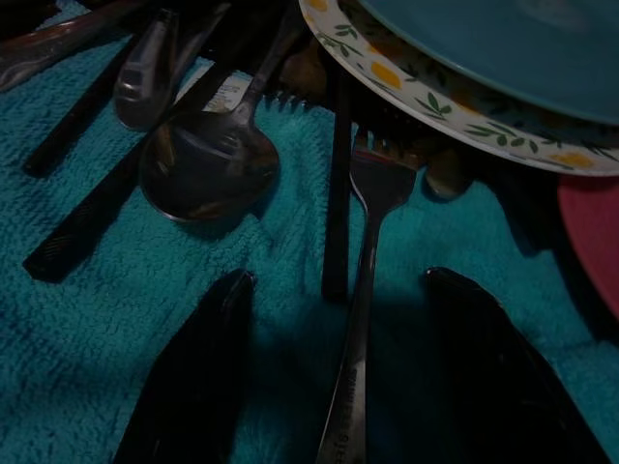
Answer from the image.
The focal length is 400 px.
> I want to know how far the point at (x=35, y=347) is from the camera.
3.7 in
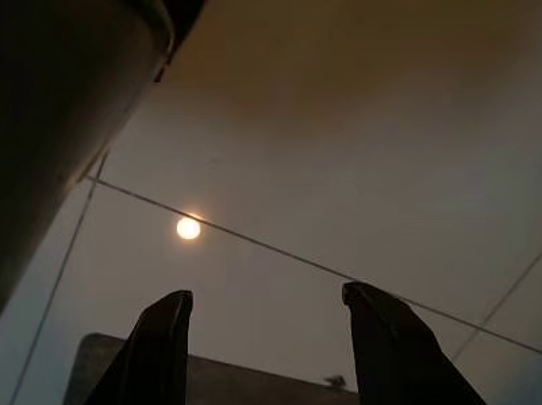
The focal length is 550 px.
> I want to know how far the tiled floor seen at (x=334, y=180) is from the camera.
26.1 in
